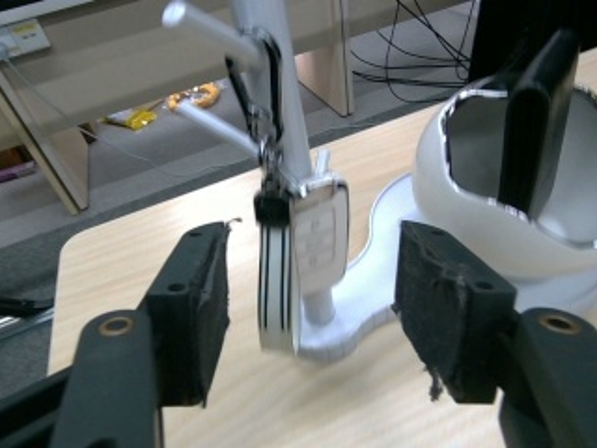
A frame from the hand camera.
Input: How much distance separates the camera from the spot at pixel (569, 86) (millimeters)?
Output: 230 mm.
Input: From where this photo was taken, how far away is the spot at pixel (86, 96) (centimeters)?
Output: 128.4 cm.
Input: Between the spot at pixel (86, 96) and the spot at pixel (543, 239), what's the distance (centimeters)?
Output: 141.3 cm.
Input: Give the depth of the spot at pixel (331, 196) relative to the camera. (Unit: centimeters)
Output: 20.0 cm.
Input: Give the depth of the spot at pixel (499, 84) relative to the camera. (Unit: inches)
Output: 9.6 in.
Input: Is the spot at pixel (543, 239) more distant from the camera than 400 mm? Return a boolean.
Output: False
